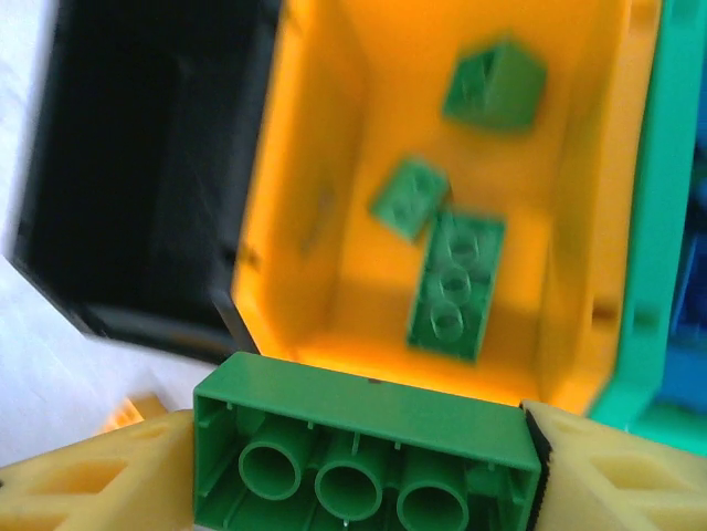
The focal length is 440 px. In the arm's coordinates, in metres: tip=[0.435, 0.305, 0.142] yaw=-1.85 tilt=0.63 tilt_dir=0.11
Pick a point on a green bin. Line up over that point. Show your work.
Green bin: pixel (663, 166)
Spot straight below the gripper: (355, 430)
Offset right in the image: about 0.078 m
Offset up in the image: about 0.064 m
Image right, in the arm's axes = (cos(yaw), sin(yaw)) = (cos(-1.85), sin(-1.85)) = (-0.276, -0.961)
Image up, in the arm's axes = (-sin(yaw), cos(yaw)) = (0.961, -0.276)
Move = offset right * image right + offset up * image up = 0.078 * (-0.276, -0.961) + 0.064 * (0.961, -0.276) = (0.040, -0.093) m
Goal = tip + move = (0.435, 0.305) + (0.040, -0.093) = (0.475, 0.212) m
Length of the move = sqrt(0.040^2 + (-0.093)^2) = 0.101 m
Lined up before moving (within 0.02 m)? 0.101 >= 0.02, so no
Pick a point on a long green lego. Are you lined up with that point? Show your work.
Long green lego: pixel (365, 410)
Spot straight below the gripper: (355, 430)
Offset right in the image: about 0.005 m
Offset up in the image: about 0.007 m
Image right, in the arm's axes = (cos(yaw), sin(yaw)) = (cos(-1.85), sin(-1.85)) = (-0.276, -0.961)
Image up, in the arm's axes = (-sin(yaw), cos(yaw)) = (0.961, -0.276)
Move = offset right * image right + offset up * image up = 0.005 * (-0.276, -0.961) + 0.007 * (0.961, -0.276) = (0.005, -0.007) m
Goal = tip + move = (0.435, 0.305) + (0.005, -0.007) = (0.440, 0.298) m
Length of the move = sqrt(0.005^2 + (-0.007)^2) = 0.009 m
Lined up (within 0.02 m)? 0.009 < 0.02, so yes
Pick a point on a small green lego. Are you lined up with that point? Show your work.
Small green lego: pixel (409, 198)
Spot straight below the gripper: (355, 430)
Offset right in the image: about 0.000 m
Offset up in the image: about 0.076 m
Image right, in the arm's axes = (cos(yaw), sin(yaw)) = (cos(-1.85), sin(-1.85)) = (-0.276, -0.961)
Image up, in the arm's axes = (-sin(yaw), cos(yaw)) = (0.961, -0.276)
Move = offset right * image right + offset up * image up = 0.000 * (-0.276, -0.961) + 0.076 * (0.961, -0.276) = (0.073, -0.021) m
Goal = tip + move = (0.435, 0.305) + (0.073, -0.021) = (0.508, 0.284) m
Length of the move = sqrt(0.073^2 + (-0.021)^2) = 0.076 m
Lined up (within 0.02 m)? 0.076 >= 0.02, so no
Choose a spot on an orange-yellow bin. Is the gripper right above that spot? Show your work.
Orange-yellow bin: pixel (299, 166)
Spot straight below the gripper: (355, 430)
Offset right in the image: about -0.036 m
Offset up in the image: about 0.082 m
Image right, in the arm's axes = (cos(yaw), sin(yaw)) = (cos(-1.85), sin(-1.85)) = (-0.276, -0.961)
Image up, in the arm's axes = (-sin(yaw), cos(yaw)) = (0.961, -0.276)
Move = offset right * image right + offset up * image up = -0.036 * (-0.276, -0.961) + 0.082 * (0.961, -0.276) = (0.089, 0.012) m
Goal = tip + move = (0.435, 0.305) + (0.089, 0.012) = (0.524, 0.317) m
Length of the move = sqrt(0.089^2 + 0.012^2) = 0.090 m
Lined up (within 0.02 m)? 0.090 >= 0.02, so no
